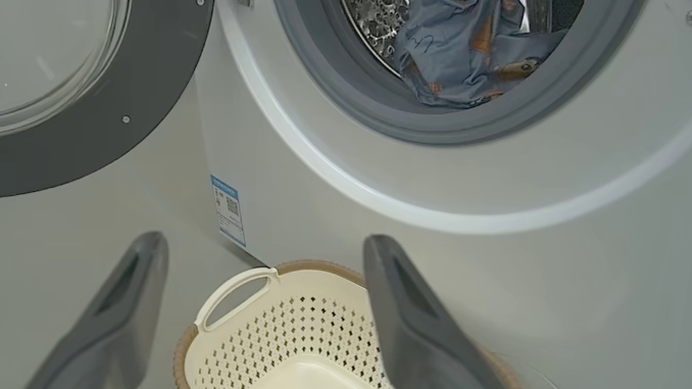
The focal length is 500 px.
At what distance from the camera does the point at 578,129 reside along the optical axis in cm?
38.3

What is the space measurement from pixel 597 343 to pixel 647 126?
177 millimetres

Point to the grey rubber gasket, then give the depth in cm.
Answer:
(308, 41), 49.3 cm

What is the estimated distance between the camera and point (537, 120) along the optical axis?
0.399m

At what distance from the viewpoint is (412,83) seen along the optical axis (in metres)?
0.514

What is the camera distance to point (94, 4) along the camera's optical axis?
0.419 metres

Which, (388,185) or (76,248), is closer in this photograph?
(388,185)

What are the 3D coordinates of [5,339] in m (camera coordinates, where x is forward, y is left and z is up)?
(0.585, 0.445, -0.193)

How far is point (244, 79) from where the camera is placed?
547 mm

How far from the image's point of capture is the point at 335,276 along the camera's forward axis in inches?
22.08

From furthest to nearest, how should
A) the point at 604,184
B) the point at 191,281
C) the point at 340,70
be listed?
the point at 191,281 → the point at 340,70 → the point at 604,184

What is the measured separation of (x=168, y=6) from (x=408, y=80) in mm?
244

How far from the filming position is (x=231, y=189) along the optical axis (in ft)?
2.208

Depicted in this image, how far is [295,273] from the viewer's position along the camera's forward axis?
557 millimetres

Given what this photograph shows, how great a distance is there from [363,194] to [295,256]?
6.53 inches

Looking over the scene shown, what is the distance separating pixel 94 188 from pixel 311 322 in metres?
0.535

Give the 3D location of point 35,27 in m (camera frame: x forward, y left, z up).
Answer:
(0.394, 0.269, 0.147)

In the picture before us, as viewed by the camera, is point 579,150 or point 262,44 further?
point 262,44
